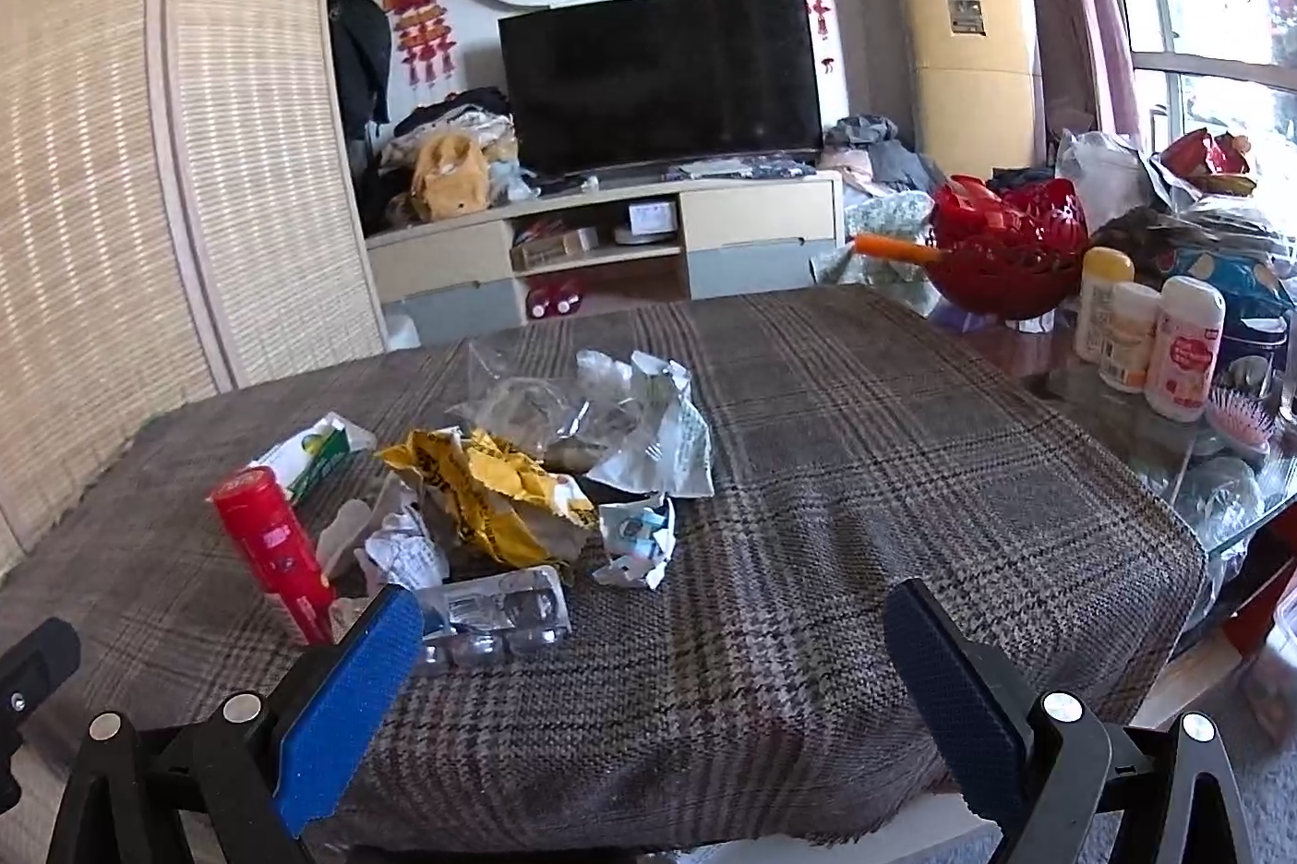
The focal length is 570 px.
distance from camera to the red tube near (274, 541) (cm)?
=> Its depth is about 20.4 cm.
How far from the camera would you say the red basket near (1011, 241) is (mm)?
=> Looks like 439 mm.
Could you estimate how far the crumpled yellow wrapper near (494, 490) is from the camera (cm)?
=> Depth: 23.4 cm.
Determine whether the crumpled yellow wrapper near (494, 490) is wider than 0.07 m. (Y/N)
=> N
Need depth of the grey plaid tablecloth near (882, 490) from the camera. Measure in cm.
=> About 28.8 cm.
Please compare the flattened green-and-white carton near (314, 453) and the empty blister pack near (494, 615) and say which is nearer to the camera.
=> Closer: the empty blister pack
